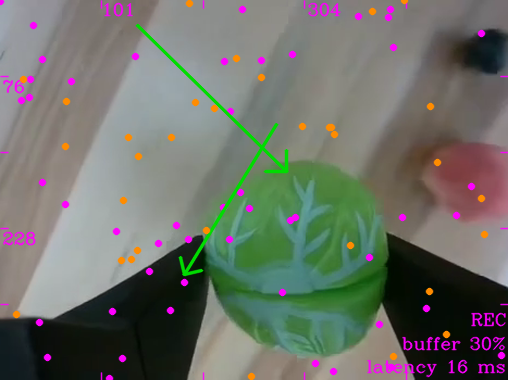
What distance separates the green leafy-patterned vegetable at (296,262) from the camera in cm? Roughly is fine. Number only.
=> 9
